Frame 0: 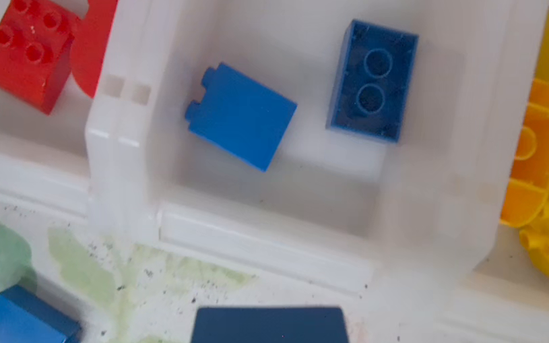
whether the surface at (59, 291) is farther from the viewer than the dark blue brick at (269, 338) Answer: yep
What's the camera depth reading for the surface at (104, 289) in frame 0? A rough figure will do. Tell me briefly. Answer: Looks like 9 in.
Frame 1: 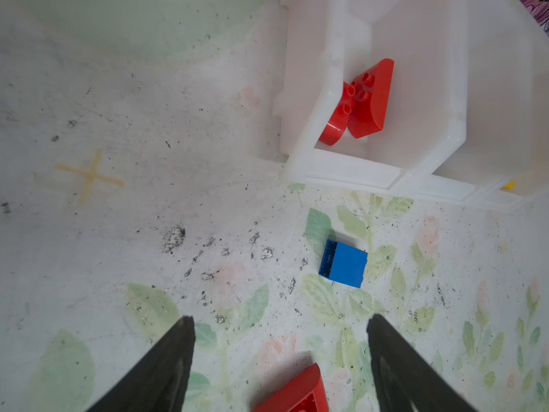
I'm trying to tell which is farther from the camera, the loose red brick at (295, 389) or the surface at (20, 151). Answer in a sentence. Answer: I'd go with the loose red brick at (295, 389).
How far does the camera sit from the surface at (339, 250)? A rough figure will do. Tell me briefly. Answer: 8 in from the camera.
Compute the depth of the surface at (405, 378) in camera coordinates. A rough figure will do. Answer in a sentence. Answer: It's about 3 in away.
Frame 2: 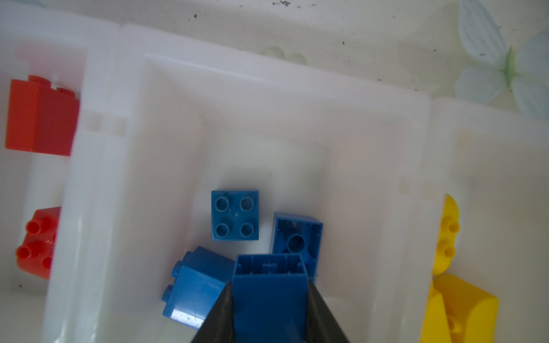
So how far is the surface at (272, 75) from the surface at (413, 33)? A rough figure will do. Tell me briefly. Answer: Looks like 7 in.
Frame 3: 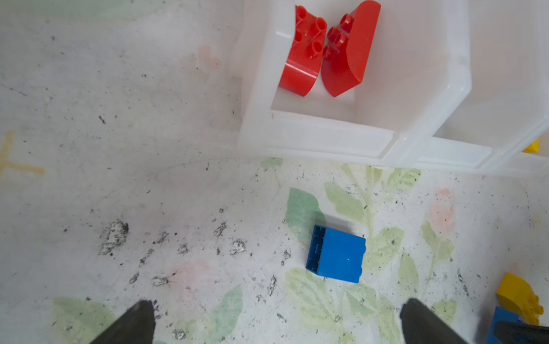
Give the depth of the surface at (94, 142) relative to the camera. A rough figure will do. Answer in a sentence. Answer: It's 5 in away.
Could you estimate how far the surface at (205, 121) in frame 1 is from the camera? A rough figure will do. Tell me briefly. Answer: About 6 in.
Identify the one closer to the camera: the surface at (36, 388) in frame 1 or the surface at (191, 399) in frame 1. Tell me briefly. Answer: The surface at (36, 388) in frame 1, I think.
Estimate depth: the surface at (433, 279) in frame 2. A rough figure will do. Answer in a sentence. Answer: The surface at (433, 279) in frame 2 sits about 6 in away.
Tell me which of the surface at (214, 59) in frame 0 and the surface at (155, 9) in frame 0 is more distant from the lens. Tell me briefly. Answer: Farther: the surface at (214, 59) in frame 0
